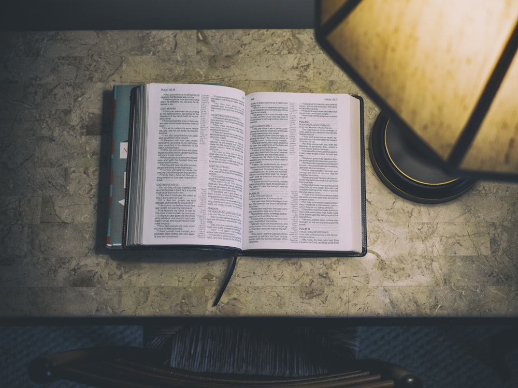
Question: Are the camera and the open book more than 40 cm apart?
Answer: yes

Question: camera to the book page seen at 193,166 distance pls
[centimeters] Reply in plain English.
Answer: The book page seen at 193,166 sits 68.0 cm from the camera.

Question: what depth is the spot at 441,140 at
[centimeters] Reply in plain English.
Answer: The distance from the camera to the spot at 441,140 comes out to 38.7 cm.

